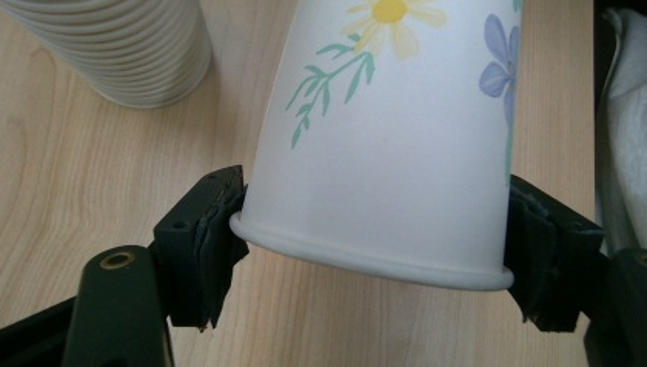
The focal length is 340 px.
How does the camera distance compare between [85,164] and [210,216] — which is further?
[85,164]

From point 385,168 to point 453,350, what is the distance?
6.74 inches

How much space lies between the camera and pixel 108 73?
0.494 ft

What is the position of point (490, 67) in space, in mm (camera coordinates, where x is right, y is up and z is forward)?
(33, 23, 65)

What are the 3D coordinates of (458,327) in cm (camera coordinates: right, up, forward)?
(7.7, -8.3, 19.0)

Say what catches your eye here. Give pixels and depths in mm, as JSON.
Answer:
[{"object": "paper cup", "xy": [396, 144], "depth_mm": 61}]

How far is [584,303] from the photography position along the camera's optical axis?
72 millimetres

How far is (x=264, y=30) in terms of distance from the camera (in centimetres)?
20.7

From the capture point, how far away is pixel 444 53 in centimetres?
6.2

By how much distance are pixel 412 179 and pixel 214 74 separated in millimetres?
171

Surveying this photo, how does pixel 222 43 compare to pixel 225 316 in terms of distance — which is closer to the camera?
pixel 225 316

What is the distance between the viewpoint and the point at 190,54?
0.17m

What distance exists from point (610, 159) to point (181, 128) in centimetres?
28.9

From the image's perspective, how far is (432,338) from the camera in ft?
0.61

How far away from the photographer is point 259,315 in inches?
6.98

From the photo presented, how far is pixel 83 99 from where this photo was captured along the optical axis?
0.18 meters

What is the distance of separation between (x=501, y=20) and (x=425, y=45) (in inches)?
0.77

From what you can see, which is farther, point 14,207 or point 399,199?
point 14,207
